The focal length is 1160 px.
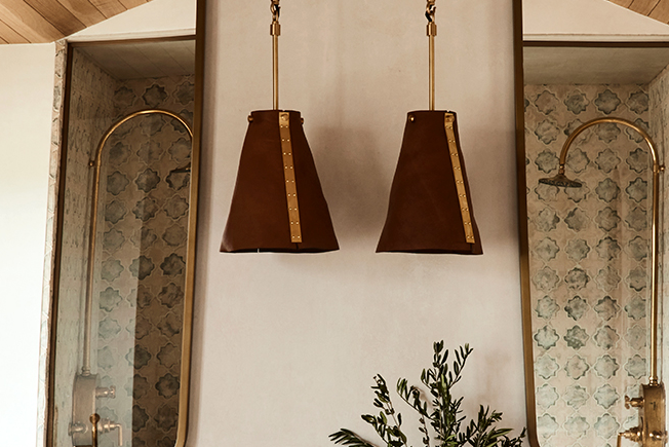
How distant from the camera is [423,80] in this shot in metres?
2.04

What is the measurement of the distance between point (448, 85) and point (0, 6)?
0.78 meters

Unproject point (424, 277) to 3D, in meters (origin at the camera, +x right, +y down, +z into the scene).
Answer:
(0.16, 0.10, 2.01)

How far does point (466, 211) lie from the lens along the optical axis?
189 centimetres

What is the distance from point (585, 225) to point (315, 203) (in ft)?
1.52

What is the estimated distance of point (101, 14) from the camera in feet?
6.67

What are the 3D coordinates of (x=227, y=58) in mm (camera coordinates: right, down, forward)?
(-186, -285, 2055)

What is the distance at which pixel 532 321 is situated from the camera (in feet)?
6.42

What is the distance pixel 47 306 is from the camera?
77.2 inches

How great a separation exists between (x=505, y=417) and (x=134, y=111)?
0.83m

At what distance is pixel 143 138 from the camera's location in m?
2.01

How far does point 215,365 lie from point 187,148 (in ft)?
1.24

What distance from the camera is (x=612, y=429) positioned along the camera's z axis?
1.93 metres

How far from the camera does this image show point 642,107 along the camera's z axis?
197 cm

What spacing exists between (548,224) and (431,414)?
381 mm

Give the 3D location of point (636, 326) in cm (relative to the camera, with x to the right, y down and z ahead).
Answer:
(51, 17, 193)

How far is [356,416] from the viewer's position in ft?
6.50

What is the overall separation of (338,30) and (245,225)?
41cm
